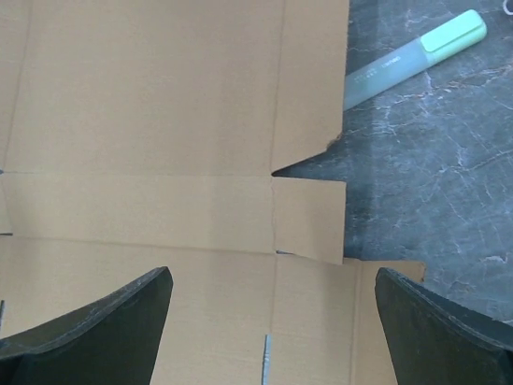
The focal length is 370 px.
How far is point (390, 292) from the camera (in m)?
0.130
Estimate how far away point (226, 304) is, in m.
0.281
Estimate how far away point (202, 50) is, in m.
0.321
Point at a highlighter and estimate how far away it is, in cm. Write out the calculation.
Pixel: (414, 58)
Edge pixels: (403, 46), (418, 73)
Span in the image = sqrt((418 - 403)**2 + (73 - 46)**2) = 31 px
Real span ~ 2.2 cm
Depth = focal length * real span / span in the image = 370 * 2.2 / 31 = 26.3 cm
